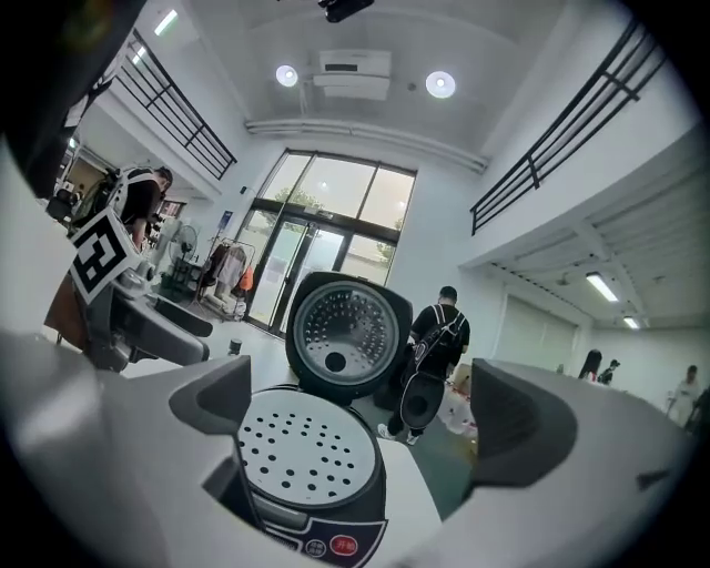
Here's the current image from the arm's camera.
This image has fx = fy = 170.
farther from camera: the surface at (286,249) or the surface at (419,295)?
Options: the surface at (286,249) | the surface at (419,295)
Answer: the surface at (286,249)
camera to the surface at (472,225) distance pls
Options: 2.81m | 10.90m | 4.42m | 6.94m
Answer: 2.81m
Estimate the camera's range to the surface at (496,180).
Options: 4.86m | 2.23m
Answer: 2.23m
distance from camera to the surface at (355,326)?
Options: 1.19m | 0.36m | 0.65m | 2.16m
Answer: 0.36m
